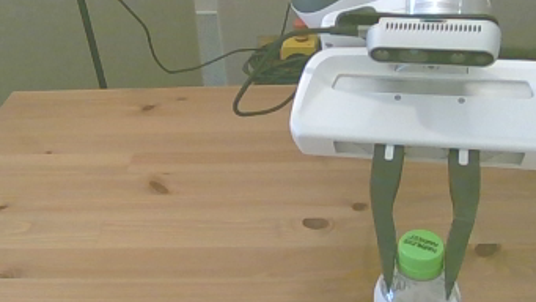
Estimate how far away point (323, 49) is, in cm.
46.9
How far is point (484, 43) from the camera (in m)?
0.451
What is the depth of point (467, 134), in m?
0.422
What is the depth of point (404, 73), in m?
0.455
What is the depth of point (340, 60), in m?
0.464
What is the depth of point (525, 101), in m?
0.427
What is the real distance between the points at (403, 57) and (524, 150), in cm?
11.1
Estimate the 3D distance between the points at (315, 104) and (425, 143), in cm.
8.5
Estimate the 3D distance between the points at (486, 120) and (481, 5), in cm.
9.5
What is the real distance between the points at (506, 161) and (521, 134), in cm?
3.1
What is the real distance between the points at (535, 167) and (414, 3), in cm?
14.7
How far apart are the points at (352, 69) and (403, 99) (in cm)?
4.6
